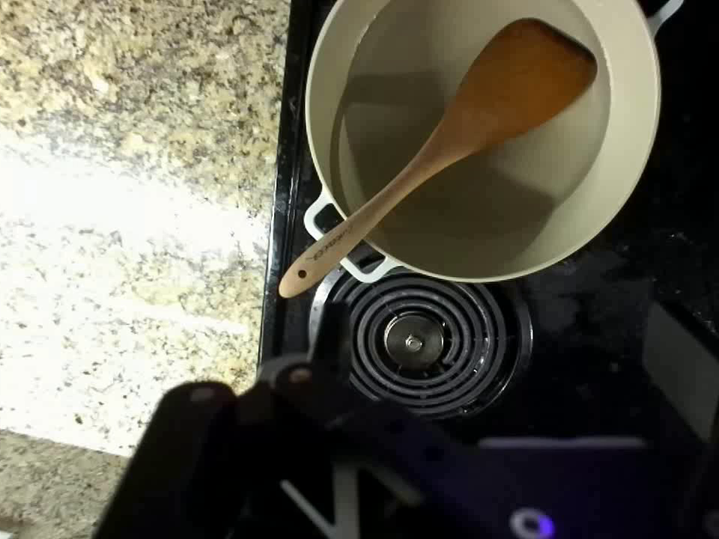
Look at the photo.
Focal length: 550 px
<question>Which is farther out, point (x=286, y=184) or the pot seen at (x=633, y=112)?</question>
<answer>That would be point (x=286, y=184).</answer>
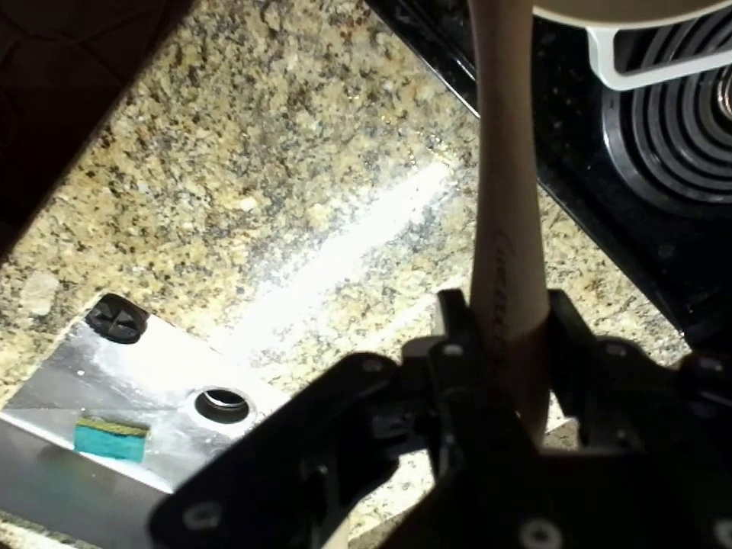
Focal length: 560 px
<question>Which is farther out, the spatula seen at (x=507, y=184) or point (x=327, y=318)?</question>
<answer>That would be point (x=327, y=318).</answer>
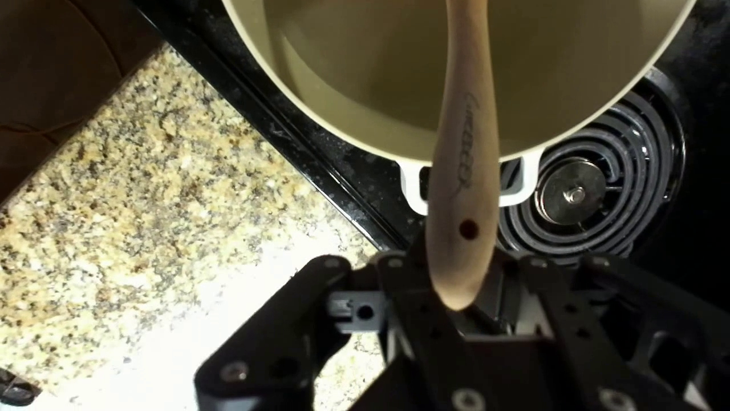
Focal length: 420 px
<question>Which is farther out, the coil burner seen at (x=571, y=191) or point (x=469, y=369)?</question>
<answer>That would be the coil burner seen at (x=571, y=191).</answer>
